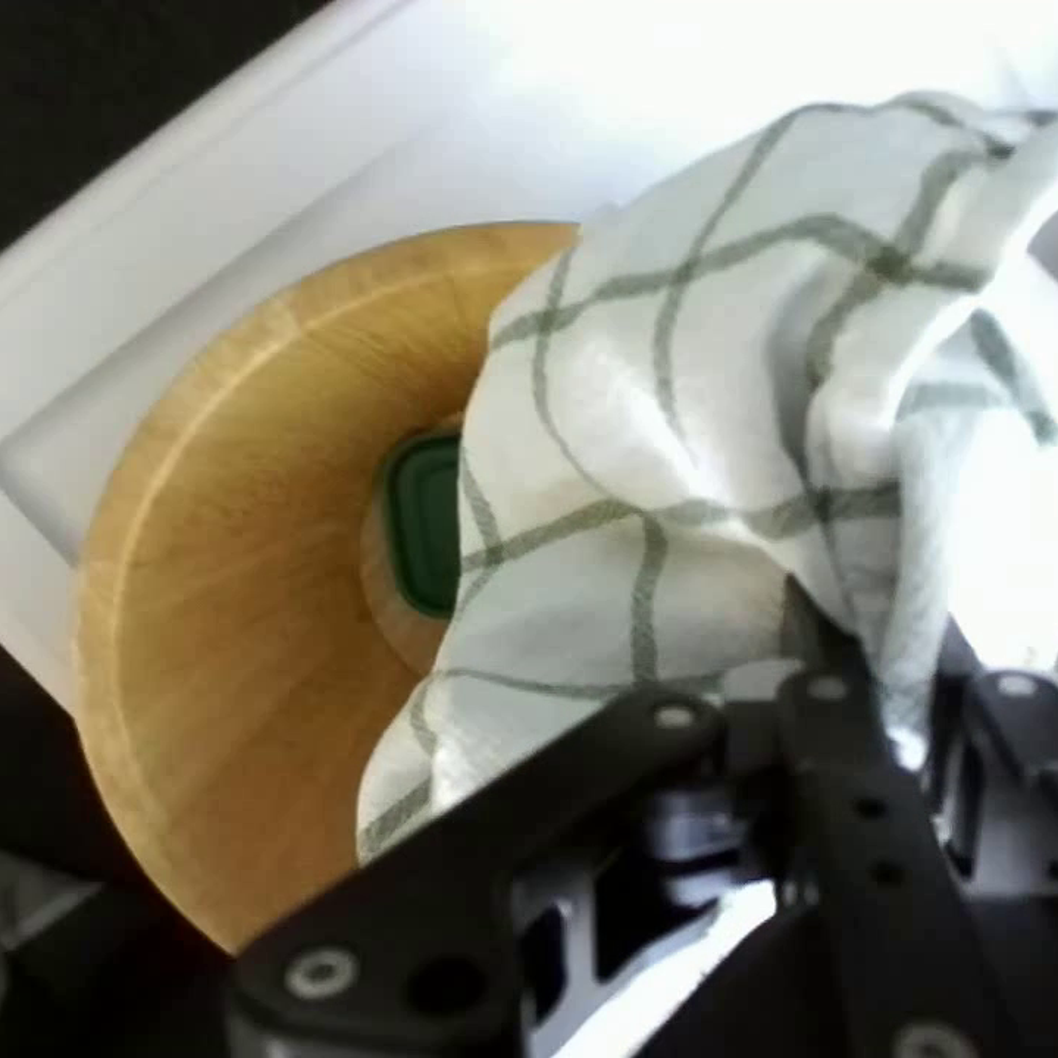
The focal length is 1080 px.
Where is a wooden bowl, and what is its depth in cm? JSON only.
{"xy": [246, 678], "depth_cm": 42.6}
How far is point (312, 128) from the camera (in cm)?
44.6
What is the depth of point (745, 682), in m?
0.15
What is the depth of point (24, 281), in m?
0.45
